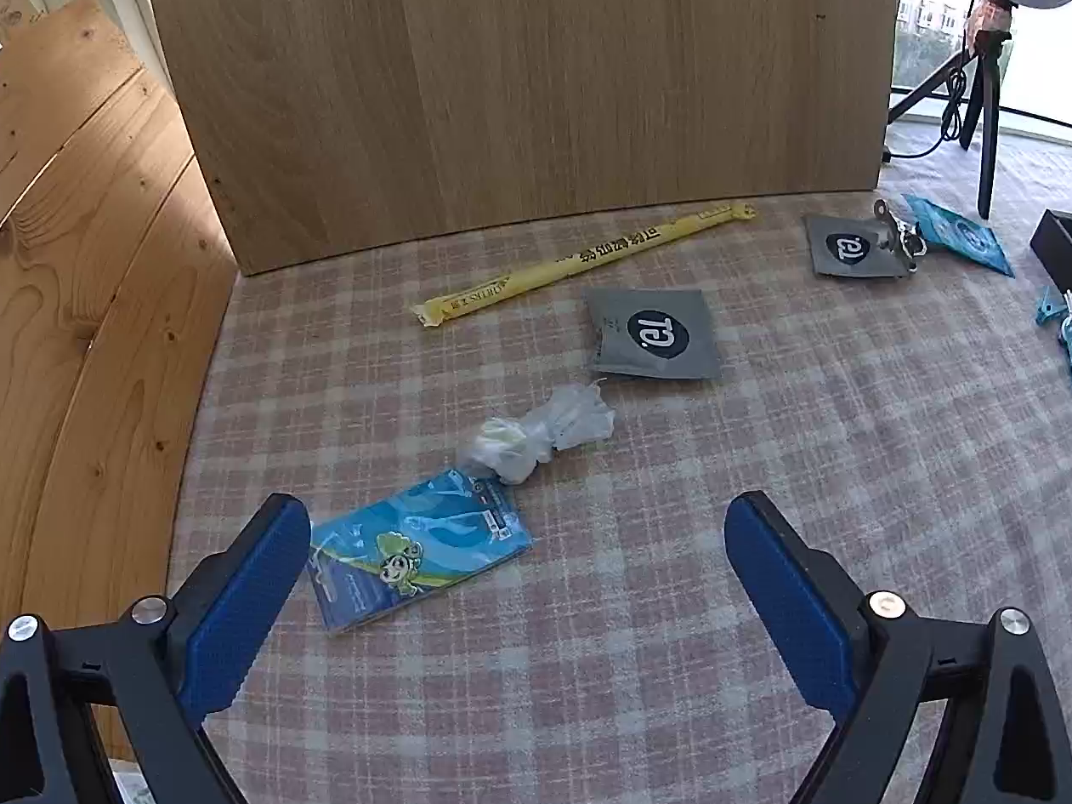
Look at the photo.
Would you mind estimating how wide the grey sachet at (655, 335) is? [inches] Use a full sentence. The breadth of the grey sachet at (655, 335) is about 2.4 in.
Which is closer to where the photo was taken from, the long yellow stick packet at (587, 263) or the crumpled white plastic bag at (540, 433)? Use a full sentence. Of the long yellow stick packet at (587, 263) and the crumpled white plastic bag at (540, 433), the one in front from the camera's view is the crumpled white plastic bag.
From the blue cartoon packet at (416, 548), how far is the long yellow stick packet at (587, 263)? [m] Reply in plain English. Straight-line distance, the blue cartoon packet at (416, 548) to the long yellow stick packet at (587, 263): 0.174 m.
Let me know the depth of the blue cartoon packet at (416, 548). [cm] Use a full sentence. From the viewpoint of this photo, the blue cartoon packet at (416, 548) is 20.2 cm away.
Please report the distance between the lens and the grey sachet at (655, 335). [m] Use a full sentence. Along the camera's viewing axis, the grey sachet at (655, 335) is 0.257 m out.
